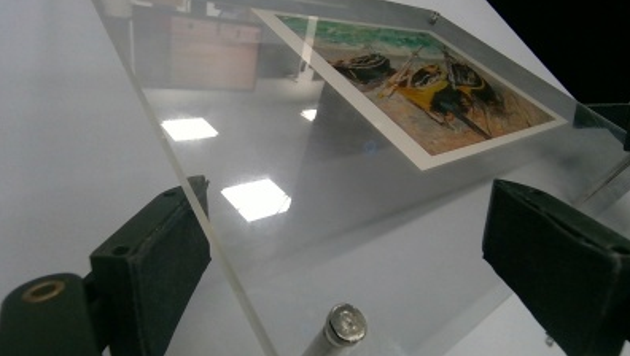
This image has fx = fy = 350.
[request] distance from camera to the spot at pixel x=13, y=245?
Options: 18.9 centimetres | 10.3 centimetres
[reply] 10.3 centimetres
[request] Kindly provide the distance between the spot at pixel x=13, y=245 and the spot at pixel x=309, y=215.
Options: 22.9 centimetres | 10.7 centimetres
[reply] 10.7 centimetres
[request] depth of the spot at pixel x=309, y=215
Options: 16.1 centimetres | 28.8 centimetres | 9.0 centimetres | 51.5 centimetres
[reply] 16.1 centimetres
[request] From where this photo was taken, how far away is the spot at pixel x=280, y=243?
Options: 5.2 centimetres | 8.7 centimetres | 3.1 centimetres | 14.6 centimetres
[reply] 14.6 centimetres
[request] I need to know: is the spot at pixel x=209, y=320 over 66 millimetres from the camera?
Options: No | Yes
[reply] Yes
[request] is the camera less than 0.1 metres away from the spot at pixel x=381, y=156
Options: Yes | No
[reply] No
